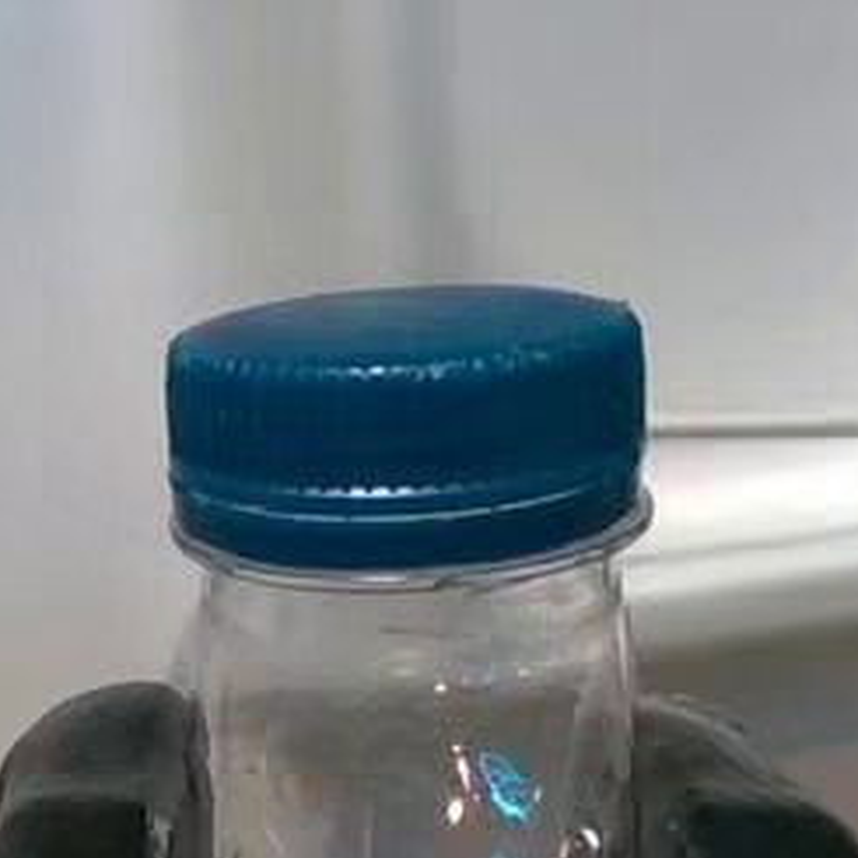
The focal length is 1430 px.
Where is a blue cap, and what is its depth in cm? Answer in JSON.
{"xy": [404, 421], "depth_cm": 7.4}
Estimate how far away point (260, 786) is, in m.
0.088
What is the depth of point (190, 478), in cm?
8.2
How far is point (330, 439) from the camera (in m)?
0.075
